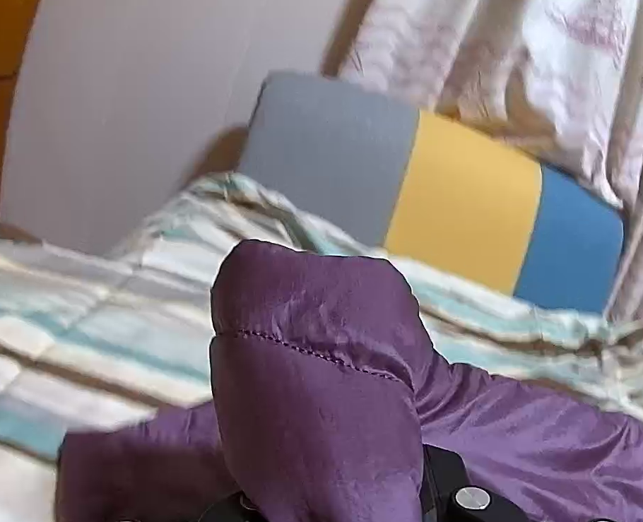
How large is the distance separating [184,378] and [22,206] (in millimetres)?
1455

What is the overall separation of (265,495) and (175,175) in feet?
4.455

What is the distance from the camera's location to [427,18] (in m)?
1.085

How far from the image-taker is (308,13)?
1.153 metres

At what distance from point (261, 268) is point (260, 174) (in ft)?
3.027

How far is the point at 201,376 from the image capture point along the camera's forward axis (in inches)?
14.31

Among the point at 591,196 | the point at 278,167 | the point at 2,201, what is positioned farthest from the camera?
the point at 2,201

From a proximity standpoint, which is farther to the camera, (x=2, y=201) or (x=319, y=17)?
(x=2, y=201)

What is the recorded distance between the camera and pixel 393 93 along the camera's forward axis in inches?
46.37

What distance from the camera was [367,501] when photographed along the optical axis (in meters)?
0.066

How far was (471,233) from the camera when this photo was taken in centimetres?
105.0

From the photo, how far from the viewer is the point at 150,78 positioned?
121.5cm

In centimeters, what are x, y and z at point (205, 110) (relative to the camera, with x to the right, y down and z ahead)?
(-35.8, -46.4, 125.1)

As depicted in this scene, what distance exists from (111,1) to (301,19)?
0.639 m

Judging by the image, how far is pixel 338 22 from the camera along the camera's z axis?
116.1 centimetres

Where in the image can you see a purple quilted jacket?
(576, 459)

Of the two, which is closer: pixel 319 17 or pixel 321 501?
pixel 321 501

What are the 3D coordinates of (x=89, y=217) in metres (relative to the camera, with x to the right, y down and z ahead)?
(-0.806, -0.168, 1.355)
